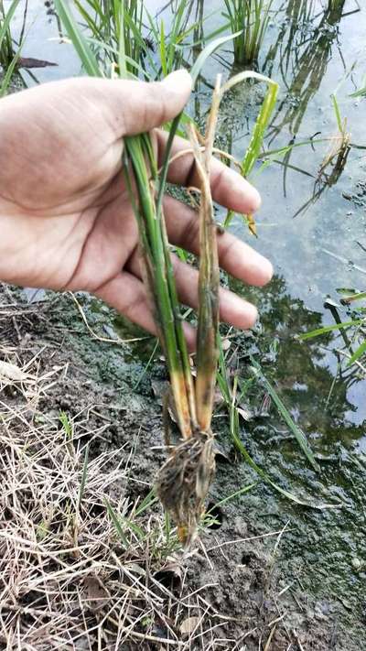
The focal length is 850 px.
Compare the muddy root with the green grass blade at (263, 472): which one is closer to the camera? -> the muddy root
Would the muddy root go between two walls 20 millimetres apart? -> no
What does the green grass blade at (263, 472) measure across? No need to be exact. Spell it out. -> six millimetres
